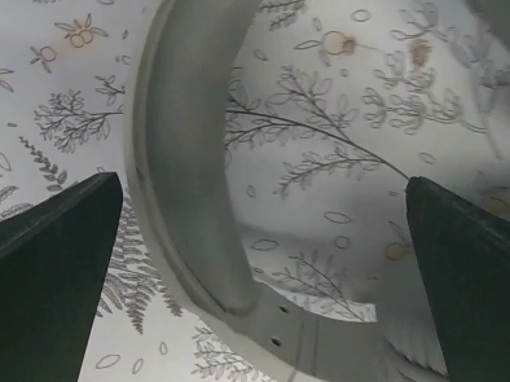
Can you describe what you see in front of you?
A large, curved greyish band lies on a pale surface printed with leafy sprigs, ferns and small round shapes. A blurry, pale object is partly visible at the lower right. Two dark gripper fingers come in from the left and right edges.
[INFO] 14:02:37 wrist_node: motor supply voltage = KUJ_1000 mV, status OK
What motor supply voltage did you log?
KUJ_1000 mV
How far would the fingers have to move in a straight line to touch the point at (176, 83)?
approximately 0.041 metres
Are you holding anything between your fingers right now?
No, your fingers are apart and don't appear to be gripping anything.
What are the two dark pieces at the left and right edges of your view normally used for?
Gripping and picking up objects
